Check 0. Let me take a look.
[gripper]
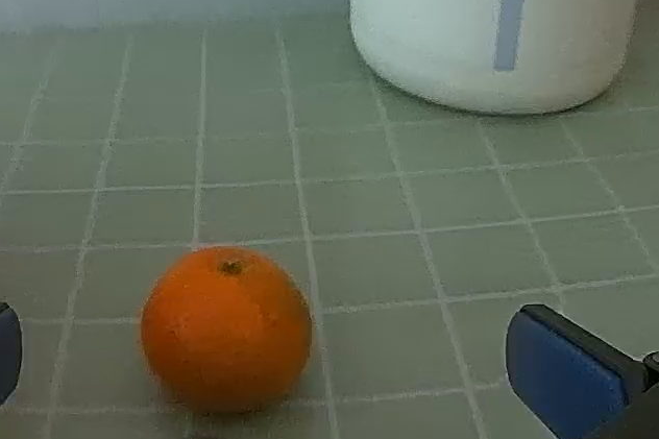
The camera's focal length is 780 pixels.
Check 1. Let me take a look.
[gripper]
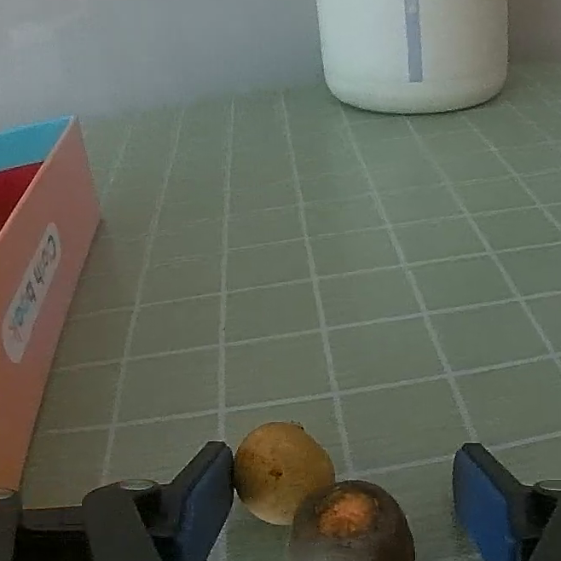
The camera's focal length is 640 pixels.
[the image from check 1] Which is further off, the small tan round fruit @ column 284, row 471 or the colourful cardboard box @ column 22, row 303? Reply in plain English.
The colourful cardboard box is farther.
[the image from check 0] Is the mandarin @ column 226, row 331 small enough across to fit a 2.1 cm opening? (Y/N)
N
